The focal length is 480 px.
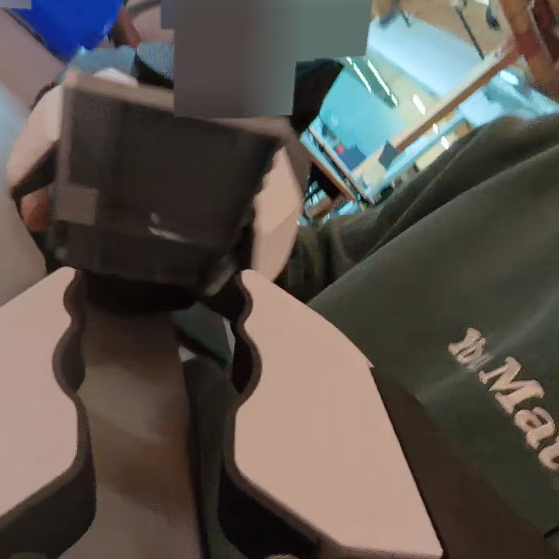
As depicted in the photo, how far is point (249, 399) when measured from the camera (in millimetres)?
85

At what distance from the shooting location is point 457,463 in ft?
0.268

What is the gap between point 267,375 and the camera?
0.091 meters

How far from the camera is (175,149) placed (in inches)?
5.51

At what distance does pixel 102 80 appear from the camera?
12.6 centimetres

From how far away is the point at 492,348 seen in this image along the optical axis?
27.2 centimetres

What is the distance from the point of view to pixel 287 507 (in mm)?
67
